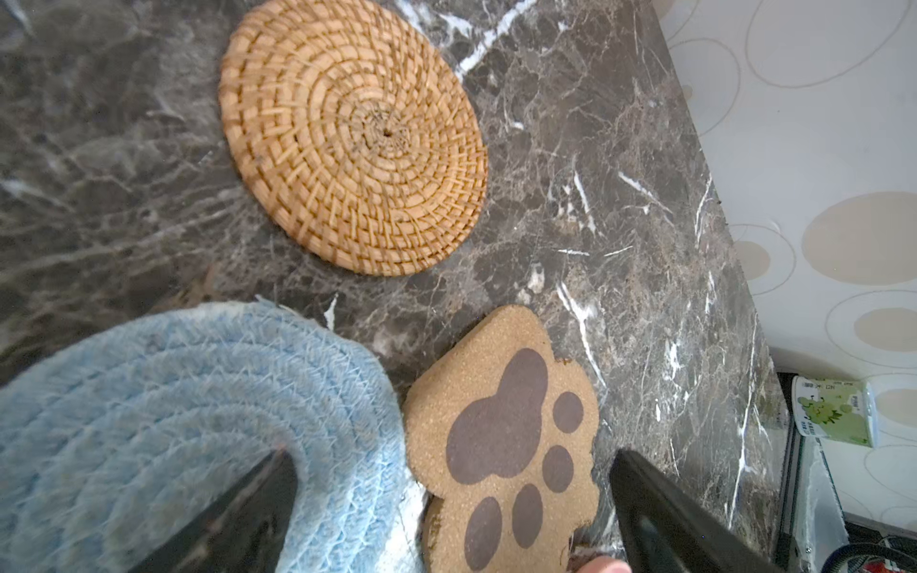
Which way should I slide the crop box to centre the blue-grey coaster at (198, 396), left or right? Left
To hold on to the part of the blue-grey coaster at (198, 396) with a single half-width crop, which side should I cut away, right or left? Right
